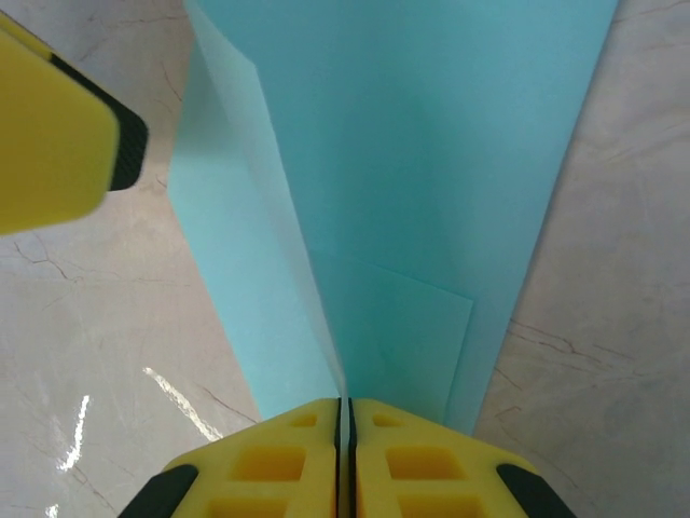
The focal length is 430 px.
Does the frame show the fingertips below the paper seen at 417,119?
Yes.
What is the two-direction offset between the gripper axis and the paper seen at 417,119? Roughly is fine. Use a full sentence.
The gripper should go 14 mm to the right and 61 mm up.
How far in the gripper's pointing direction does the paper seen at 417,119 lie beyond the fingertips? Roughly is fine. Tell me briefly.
20 mm ahead.
